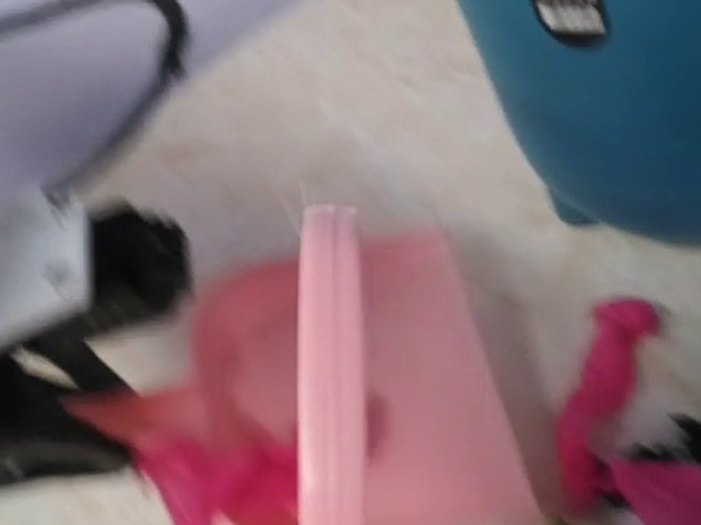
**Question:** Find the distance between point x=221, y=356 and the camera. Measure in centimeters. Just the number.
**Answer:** 38.0

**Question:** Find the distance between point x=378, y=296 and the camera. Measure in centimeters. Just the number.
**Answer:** 39.0

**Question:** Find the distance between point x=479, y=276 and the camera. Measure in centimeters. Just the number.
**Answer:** 45.4

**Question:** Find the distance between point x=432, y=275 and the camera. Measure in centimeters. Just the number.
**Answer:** 38.8

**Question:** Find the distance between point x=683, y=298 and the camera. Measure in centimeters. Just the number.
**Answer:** 39.6

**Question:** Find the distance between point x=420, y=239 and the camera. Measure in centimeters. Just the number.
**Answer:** 40.0

